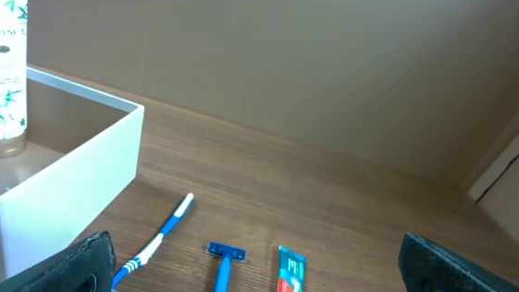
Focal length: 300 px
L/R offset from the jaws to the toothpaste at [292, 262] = 1.2 inches right
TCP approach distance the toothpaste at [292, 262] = 6.6 inches
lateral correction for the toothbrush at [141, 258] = 4.5 inches left
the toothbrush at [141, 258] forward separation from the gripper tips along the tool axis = 5.1 inches
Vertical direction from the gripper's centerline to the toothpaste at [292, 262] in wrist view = down
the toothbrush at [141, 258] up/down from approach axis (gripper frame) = 5.7 inches down
